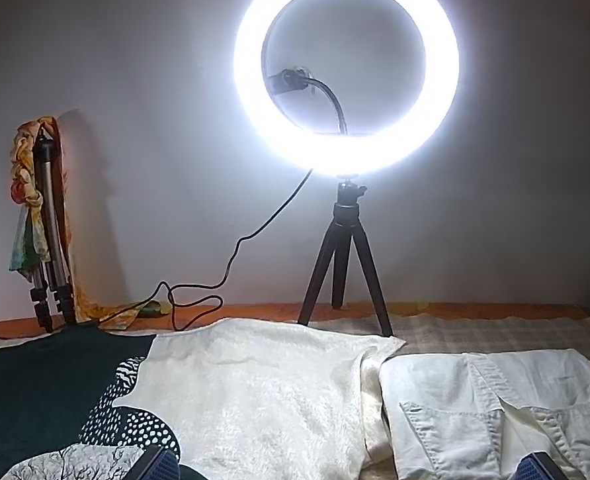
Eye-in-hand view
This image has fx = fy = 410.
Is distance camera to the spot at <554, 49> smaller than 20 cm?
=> No.
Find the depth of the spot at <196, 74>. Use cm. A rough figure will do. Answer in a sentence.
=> The camera depth at the spot at <196, 74> is 51 cm.
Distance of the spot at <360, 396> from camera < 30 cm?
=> No.
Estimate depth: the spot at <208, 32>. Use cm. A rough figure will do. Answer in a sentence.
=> From the lens, the spot at <208, 32> is about 48 cm away.
